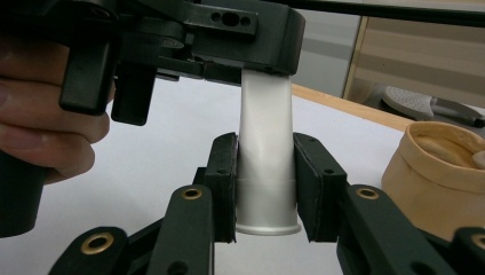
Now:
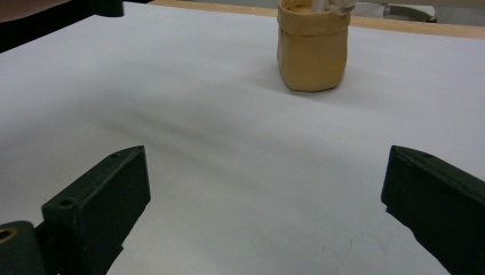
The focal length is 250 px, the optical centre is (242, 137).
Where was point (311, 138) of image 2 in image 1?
out of view
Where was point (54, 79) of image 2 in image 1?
[127, 143]
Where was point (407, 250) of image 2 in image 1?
out of view
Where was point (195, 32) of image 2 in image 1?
hidden
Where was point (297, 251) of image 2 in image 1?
out of view
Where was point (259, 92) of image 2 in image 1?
hidden
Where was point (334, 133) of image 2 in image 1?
out of view
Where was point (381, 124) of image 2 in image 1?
out of view
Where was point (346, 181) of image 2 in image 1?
out of view
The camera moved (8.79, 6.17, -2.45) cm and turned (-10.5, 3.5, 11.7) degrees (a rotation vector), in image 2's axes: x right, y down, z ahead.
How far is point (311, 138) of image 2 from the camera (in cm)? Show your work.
In image 1: out of view, so can't triangulate
Estimated depth ≈ 21.3 cm
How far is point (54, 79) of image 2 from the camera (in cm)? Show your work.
In image 1: (127, 143)
Lens distortion: small
With the camera's turn undone = (127, 143) rotated by (10.5, -3.5, -11.7) degrees = (107, 122)
Parallax in x = 107 - 54 = 53 px
Pixels from centre = 107 - 242 = -135 px
Depth = (focal length · move right - pixels from centre · move ahead) / parallax = (250 · 8.79 - (-135) · (-2.45)) / 53 = (2197.5 - 330.75) / 53 = 1866.75 / 53 = 35.2 cm
